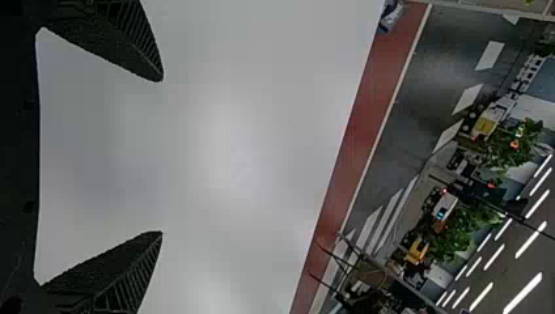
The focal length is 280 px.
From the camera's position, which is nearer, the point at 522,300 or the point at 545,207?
the point at 522,300

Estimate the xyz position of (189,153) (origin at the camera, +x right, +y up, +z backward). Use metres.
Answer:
(-0.092, 0.002, -0.293)

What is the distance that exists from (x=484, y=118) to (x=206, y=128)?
8916mm

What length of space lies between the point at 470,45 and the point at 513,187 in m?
6.42

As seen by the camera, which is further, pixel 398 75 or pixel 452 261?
pixel 452 261

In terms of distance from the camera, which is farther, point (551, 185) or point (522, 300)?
point (551, 185)

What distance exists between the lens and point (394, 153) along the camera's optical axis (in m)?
4.00

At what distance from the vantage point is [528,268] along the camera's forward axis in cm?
562.0

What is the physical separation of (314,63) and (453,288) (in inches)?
436.22

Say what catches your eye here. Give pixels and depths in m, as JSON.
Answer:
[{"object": "white table", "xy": [228, 138], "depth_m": 0.324}, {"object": "red floor strip", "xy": [371, 124], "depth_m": 2.897}]

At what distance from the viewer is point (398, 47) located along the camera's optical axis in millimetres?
2495

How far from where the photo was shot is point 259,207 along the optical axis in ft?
1.46

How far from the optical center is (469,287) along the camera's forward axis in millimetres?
8715

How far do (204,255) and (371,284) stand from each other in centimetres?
379.1

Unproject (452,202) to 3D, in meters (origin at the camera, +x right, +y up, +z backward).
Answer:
(4.907, -1.305, -7.908)

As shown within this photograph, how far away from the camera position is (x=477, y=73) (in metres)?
5.61

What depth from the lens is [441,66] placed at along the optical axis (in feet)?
12.11

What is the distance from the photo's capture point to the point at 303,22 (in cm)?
32.3
